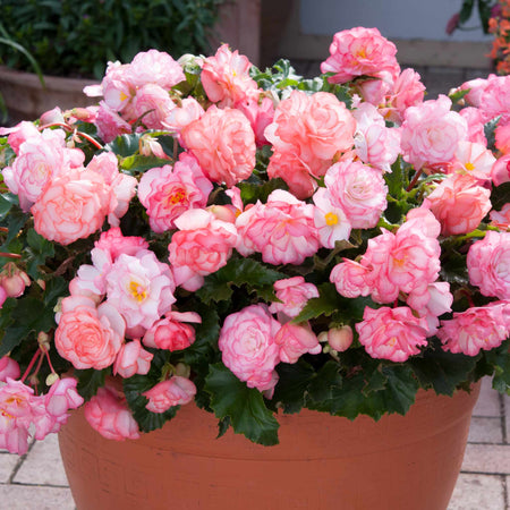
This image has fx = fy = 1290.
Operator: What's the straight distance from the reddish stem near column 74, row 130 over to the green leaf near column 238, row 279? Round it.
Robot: 27 centimeters
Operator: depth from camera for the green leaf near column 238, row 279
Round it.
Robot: 113 centimeters
